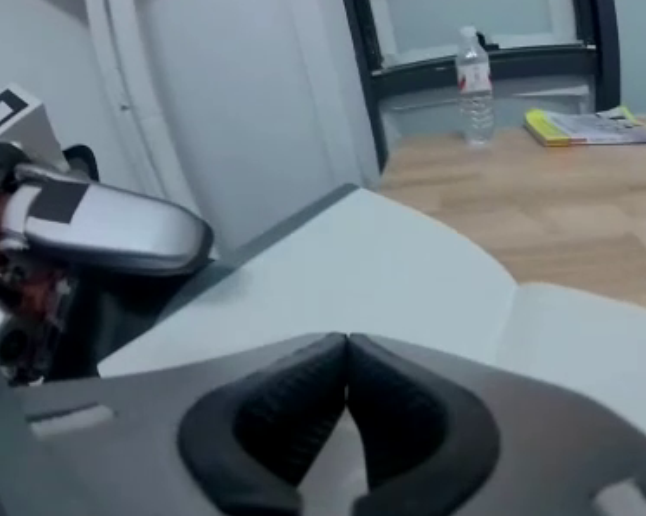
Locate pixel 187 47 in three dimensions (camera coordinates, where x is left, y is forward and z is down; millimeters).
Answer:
(536, 738, -761)

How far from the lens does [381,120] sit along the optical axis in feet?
3.150

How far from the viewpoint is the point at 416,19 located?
26.83 inches

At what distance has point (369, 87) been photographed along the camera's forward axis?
0.839m

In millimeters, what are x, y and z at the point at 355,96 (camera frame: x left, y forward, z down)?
(-108, 784, -554)

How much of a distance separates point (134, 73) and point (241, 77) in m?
0.389

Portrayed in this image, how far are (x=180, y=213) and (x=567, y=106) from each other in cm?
123.2

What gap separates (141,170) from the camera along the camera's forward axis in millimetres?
916

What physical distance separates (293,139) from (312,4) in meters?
0.429

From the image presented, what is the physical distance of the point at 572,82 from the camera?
1.869 feet

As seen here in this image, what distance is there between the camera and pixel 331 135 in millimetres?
760

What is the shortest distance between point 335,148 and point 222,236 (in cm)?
78.1

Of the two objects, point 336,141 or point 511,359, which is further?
point 336,141

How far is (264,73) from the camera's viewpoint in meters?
0.711

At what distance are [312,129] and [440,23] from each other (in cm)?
64.5

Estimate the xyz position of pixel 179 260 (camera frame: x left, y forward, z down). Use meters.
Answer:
(0.055, 0.097, 0.002)

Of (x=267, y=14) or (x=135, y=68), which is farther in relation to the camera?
(x=135, y=68)

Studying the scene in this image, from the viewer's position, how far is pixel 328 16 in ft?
1.868

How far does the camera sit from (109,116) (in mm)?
779

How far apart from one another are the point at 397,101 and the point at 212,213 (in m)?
0.988

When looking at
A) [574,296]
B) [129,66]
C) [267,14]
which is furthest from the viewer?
[129,66]

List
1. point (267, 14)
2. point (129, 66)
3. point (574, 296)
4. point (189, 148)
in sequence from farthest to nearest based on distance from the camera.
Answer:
1. point (189, 148)
2. point (129, 66)
3. point (267, 14)
4. point (574, 296)

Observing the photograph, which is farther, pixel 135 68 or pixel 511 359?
pixel 135 68
